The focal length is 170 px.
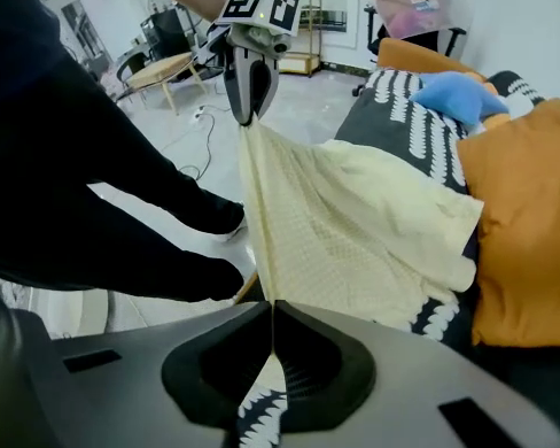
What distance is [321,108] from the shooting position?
107.6cm

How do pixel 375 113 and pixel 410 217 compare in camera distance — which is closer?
pixel 410 217

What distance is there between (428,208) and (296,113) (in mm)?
1115

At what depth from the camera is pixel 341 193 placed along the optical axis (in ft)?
0.934

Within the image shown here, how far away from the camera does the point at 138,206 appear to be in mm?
894

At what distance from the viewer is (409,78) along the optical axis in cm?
55.4

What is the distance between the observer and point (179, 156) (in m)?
1.013

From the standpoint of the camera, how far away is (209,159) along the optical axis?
0.969m

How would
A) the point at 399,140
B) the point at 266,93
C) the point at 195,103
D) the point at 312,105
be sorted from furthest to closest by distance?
the point at 195,103, the point at 312,105, the point at 399,140, the point at 266,93

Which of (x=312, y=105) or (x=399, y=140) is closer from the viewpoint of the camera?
(x=399, y=140)

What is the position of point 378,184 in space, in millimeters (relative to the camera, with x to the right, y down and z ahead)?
(181, -71, 291)

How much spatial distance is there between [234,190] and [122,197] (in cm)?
87.8

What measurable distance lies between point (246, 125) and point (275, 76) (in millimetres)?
102

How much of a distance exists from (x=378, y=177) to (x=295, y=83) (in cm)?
151.3

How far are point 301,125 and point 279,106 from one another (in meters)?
0.304

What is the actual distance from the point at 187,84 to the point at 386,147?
2404 millimetres

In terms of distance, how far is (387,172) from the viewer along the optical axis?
298 mm

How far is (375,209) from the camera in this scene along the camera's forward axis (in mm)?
269

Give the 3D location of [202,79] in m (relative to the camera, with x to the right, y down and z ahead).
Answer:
(-0.912, -1.712, 1.572)

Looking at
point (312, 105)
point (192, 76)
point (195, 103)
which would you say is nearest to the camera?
point (312, 105)

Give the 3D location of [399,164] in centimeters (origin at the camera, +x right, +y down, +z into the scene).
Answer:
(24.5, -11.8, 30.3)

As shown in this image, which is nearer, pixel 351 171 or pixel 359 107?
pixel 351 171

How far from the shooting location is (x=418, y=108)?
40.2cm
